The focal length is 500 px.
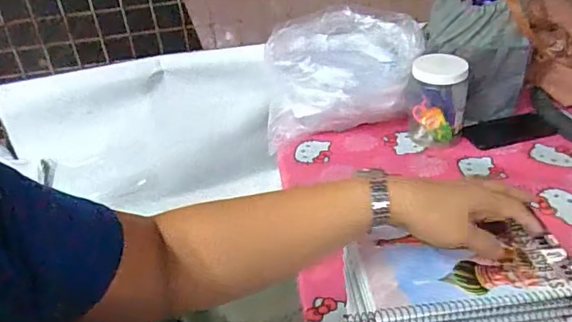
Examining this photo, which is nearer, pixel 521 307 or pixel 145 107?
pixel 521 307

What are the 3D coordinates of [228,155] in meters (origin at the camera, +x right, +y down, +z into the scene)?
(-0.125, -0.012, 1.082)

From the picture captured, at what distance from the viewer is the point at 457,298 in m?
0.453

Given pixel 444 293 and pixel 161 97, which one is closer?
pixel 444 293

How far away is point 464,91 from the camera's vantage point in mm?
851

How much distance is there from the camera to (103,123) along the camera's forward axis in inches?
39.79

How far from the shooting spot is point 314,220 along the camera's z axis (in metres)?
0.440

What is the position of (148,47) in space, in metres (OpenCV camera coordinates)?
(-0.278, -0.228, 0.993)

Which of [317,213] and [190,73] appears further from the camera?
[190,73]

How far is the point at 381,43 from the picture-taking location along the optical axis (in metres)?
0.976

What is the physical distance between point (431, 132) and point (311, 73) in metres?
0.254

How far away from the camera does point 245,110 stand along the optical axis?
42.20 inches

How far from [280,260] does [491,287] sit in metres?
0.198

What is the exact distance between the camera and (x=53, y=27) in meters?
0.937

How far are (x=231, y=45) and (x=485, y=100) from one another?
520 mm

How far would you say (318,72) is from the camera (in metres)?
0.883

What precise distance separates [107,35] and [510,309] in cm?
85.0

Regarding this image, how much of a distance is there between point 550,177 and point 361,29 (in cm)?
44.2

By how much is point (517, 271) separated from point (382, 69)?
48.7cm

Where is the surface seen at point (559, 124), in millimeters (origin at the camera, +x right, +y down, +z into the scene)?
(516, -69, 931)

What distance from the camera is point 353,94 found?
0.875 metres
